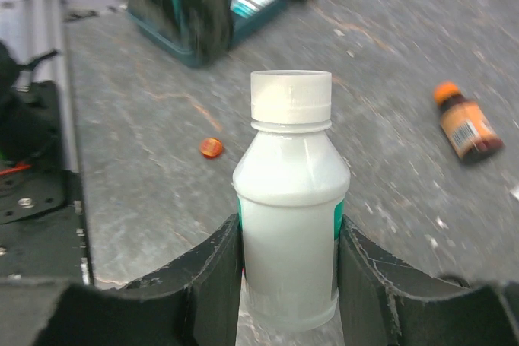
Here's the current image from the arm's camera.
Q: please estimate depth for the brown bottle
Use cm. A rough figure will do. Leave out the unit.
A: 35
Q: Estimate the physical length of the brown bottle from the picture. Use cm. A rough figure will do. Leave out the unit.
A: 10
